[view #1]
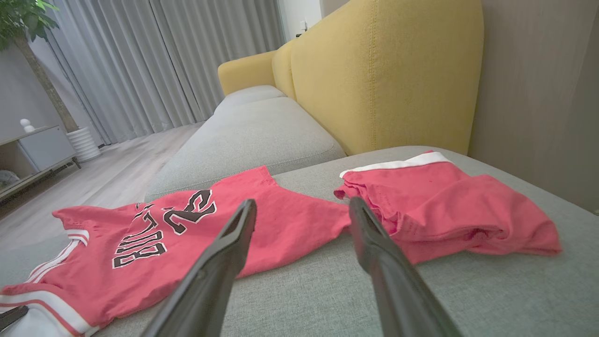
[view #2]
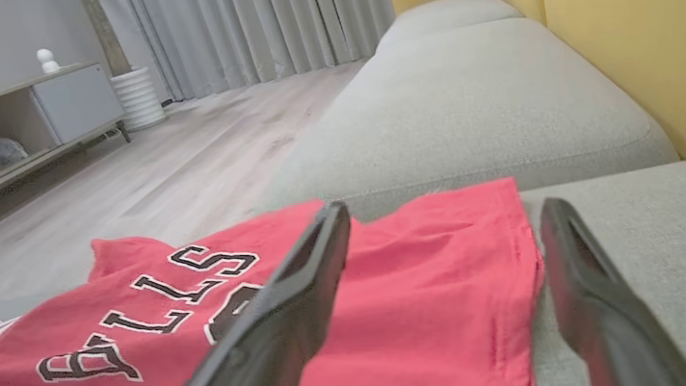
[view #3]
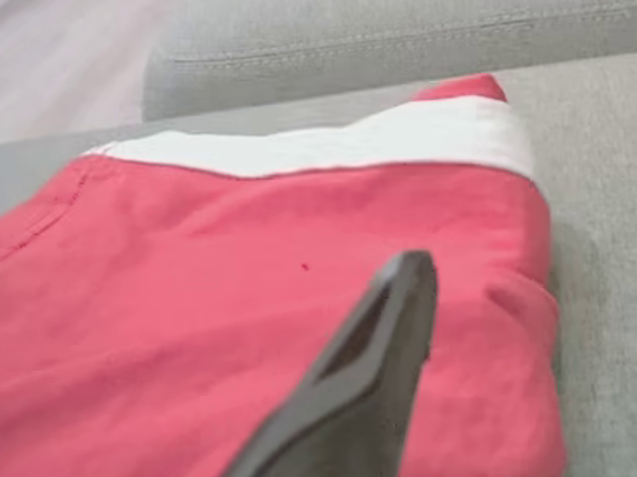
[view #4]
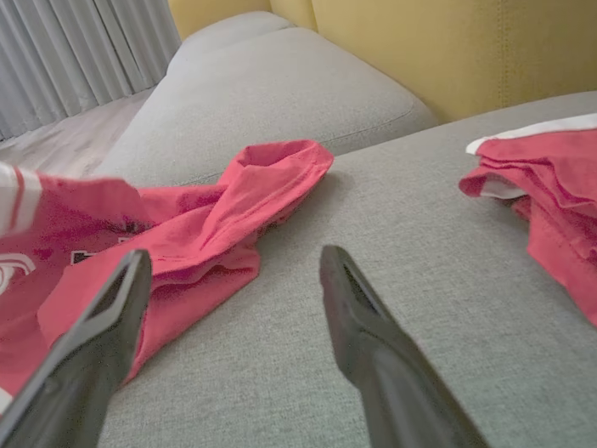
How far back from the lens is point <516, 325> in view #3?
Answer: 0.174 m
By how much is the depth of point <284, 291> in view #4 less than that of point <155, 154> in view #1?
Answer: 2.025 m
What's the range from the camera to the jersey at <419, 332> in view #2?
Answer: 0.246 m
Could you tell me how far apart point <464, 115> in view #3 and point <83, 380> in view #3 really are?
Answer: 0.114 m
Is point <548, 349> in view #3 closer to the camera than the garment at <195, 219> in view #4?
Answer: Yep
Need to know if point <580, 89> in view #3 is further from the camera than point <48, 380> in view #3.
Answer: Yep
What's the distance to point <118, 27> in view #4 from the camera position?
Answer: 3.140 m
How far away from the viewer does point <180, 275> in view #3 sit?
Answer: 0.223 m
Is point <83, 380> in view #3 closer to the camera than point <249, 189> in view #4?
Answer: Yep
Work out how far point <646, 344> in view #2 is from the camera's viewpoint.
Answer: 0.063 m
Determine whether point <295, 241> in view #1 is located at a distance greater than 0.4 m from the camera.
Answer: Nope
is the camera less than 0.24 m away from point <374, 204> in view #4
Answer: Nope
